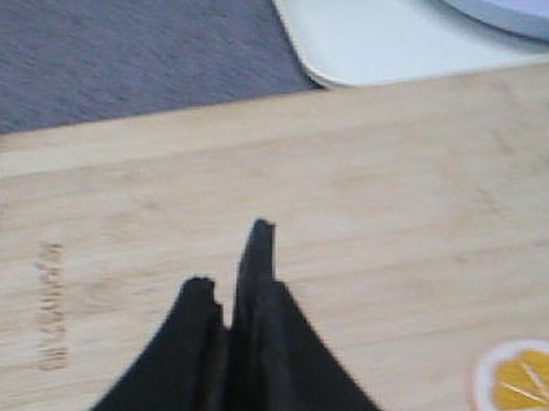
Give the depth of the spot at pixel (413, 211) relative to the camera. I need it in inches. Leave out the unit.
14.9

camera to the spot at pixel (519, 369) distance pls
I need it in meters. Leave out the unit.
0.313

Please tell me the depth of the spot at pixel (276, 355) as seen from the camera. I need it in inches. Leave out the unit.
3.7

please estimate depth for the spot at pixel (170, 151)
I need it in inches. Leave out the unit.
16.1

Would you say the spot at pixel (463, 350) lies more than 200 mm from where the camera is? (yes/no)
yes

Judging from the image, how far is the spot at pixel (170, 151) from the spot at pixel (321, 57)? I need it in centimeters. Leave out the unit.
13.6

